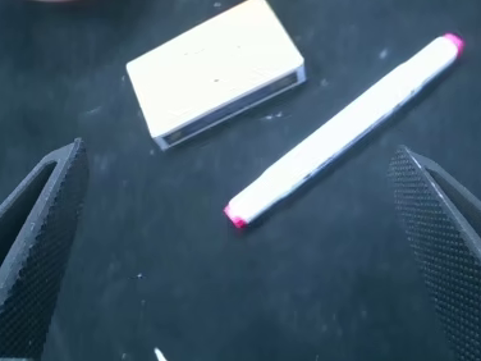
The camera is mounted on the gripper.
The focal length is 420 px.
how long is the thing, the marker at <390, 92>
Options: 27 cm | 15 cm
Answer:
15 cm
